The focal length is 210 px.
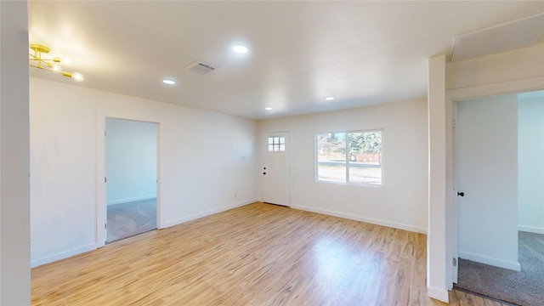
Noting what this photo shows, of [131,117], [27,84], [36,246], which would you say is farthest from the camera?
[131,117]

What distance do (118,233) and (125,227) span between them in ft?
1.10

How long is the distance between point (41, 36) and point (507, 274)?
216 inches

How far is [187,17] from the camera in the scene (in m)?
1.54

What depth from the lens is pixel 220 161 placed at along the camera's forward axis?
5.28 meters

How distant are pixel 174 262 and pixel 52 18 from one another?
9.38 feet

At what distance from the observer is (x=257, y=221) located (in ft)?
14.9

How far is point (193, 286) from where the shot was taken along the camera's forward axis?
2383 mm

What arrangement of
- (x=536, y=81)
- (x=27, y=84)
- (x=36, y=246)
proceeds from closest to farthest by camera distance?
(x=27, y=84) < (x=536, y=81) < (x=36, y=246)

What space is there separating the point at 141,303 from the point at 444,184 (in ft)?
10.8

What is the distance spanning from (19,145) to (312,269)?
9.60 ft

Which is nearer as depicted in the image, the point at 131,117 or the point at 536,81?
the point at 536,81

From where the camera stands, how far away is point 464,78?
2.27 metres

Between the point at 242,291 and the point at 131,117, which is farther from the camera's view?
the point at 131,117

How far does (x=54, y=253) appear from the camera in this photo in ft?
9.71

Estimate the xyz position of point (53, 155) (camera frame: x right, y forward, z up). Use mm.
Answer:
(-3097, 2963, -30)

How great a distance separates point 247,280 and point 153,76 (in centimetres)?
283

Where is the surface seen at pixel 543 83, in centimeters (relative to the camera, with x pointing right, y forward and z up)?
(251, 194, 64)

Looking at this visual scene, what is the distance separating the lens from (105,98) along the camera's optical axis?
3.44 metres

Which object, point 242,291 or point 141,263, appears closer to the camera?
point 242,291

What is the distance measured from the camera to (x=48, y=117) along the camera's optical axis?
2.93 m

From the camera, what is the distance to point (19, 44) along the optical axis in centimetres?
50

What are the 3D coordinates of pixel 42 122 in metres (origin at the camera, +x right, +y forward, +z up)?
(-3.15, 2.87, 0.41)
